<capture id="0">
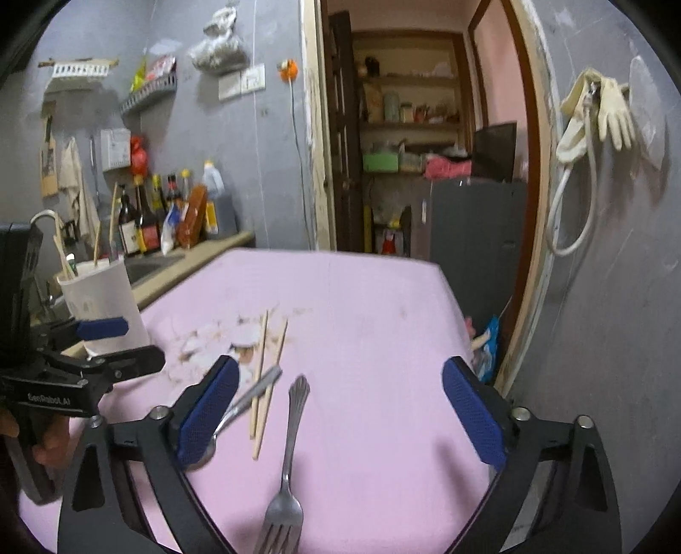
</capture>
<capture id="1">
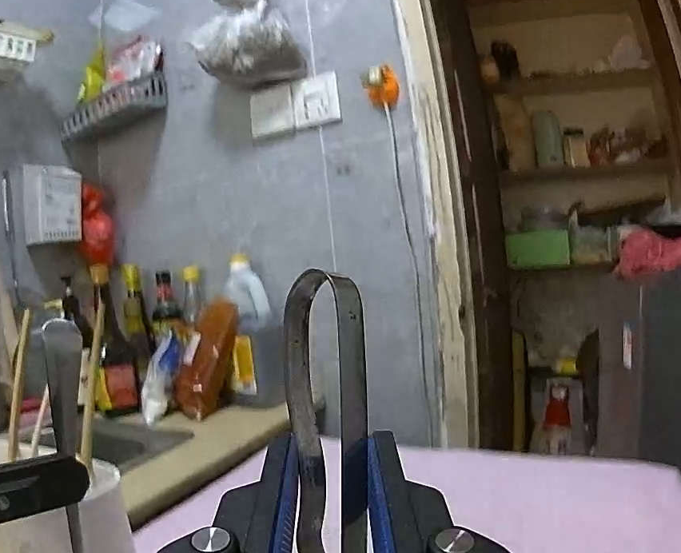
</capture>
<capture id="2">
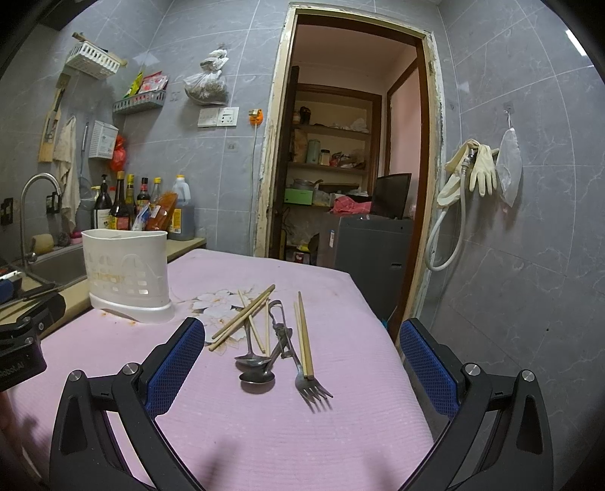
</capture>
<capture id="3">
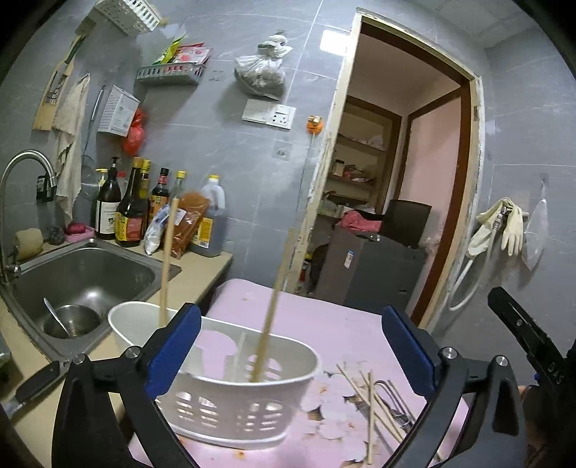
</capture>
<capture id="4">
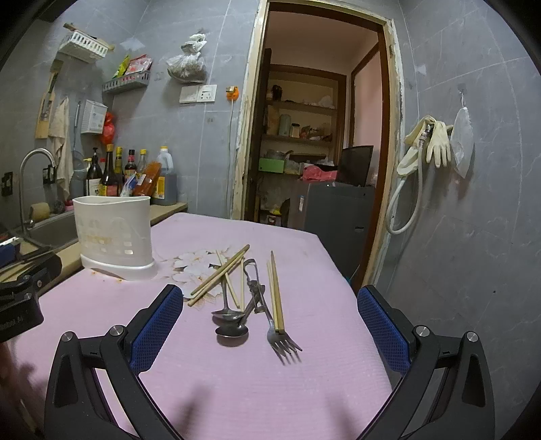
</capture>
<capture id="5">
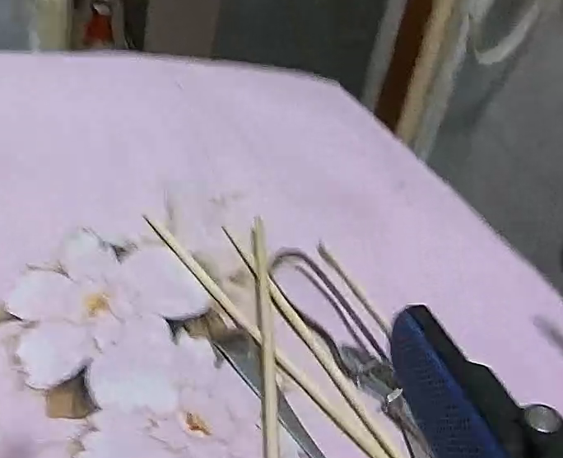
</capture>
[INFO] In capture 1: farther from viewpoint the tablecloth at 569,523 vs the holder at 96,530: the tablecloth
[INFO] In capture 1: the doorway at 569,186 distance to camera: 179.8 cm
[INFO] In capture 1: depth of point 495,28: 189.5 cm
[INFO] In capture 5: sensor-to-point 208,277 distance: 25.2 cm
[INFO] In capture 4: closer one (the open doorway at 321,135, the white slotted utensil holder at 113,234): the white slotted utensil holder
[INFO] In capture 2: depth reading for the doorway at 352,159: 204.0 cm
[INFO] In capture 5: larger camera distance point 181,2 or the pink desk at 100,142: point 181,2
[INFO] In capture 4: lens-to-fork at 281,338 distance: 21.5 cm
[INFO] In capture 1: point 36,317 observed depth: 85.6 cm
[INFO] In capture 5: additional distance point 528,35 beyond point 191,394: 63.4 cm
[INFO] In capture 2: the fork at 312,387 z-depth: 21.6 cm
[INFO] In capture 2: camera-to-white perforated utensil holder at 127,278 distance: 26.5 cm
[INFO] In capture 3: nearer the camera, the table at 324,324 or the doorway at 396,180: the table
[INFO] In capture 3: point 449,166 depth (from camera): 106.2 cm
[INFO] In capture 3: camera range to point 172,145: 66.6 cm
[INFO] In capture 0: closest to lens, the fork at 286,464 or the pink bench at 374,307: the fork
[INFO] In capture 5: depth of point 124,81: 38.8 cm
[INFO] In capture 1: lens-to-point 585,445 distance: 147.0 cm
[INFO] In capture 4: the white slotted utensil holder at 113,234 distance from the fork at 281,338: 28.4 cm
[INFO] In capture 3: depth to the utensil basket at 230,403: 13.0 cm
